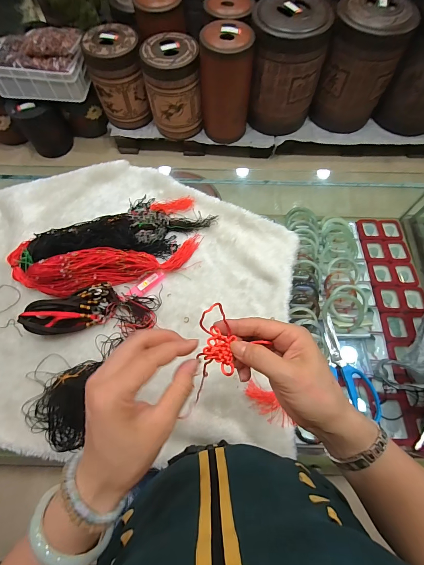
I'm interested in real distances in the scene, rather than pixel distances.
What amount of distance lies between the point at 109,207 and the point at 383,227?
0.67 meters

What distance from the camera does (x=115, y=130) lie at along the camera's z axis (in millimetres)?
1768

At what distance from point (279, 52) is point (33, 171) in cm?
166.1

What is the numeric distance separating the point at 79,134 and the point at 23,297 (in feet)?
5.52

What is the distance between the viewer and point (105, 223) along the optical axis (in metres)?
0.56

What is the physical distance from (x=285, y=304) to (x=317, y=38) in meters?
1.41

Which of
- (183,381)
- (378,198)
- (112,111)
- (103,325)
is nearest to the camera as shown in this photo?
(183,381)

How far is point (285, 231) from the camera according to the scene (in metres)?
0.57

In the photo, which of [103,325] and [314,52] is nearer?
[103,325]

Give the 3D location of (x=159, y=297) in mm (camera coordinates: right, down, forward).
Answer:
(-97, 29, 537)

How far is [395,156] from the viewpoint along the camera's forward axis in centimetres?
176.1

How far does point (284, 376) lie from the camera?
0.782 feet

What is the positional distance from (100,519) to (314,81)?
5.840 feet

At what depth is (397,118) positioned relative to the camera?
1.53 meters

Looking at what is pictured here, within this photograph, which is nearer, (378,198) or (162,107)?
(378,198)

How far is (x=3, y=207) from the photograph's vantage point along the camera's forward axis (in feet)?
1.98

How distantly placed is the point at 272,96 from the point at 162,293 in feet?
4.63

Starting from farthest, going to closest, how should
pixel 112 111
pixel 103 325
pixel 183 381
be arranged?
1. pixel 112 111
2. pixel 103 325
3. pixel 183 381

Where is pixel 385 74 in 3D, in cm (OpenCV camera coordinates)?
(79.9, -95.3, 127.4)

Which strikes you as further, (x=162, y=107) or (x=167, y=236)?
(x=162, y=107)

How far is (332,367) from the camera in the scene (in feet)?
1.59

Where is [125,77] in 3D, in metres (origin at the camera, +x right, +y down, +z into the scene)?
(-0.445, -1.059, 1.474)

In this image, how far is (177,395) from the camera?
232 millimetres
